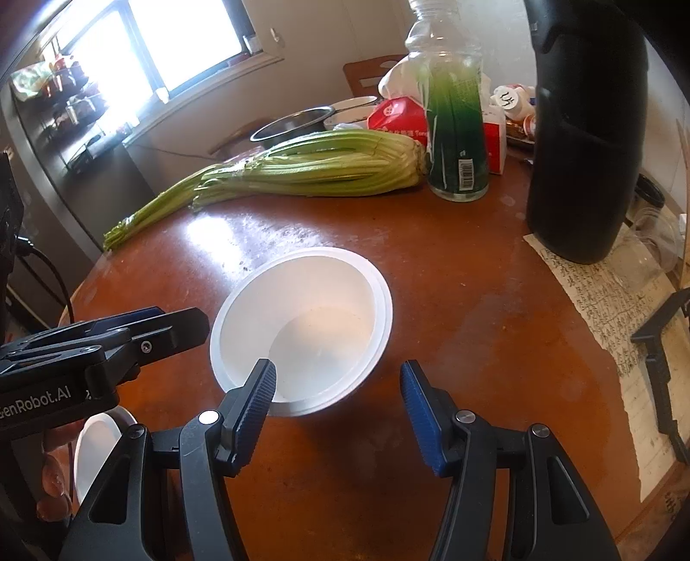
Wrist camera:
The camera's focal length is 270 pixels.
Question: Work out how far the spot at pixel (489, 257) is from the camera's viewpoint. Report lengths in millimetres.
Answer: 195

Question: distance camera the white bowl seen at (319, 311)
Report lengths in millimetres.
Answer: 189

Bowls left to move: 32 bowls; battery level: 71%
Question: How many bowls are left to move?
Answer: 32 bowls

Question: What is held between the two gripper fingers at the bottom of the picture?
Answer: Nothing, they are open.

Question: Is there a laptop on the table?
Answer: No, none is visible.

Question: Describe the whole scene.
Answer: A brown table stands in a room with a bright window, and an open black gripper reaches in from the bottom of the view toward a white bowl. Behind the bowl are a bunch of celery, a clear bottle with a green lower part and a metal bowl. A tall black object stands on the right, and part of another device with a hand near it shows on the left.

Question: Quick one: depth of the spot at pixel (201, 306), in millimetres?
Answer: 253

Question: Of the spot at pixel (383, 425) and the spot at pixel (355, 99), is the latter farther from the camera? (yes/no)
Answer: yes

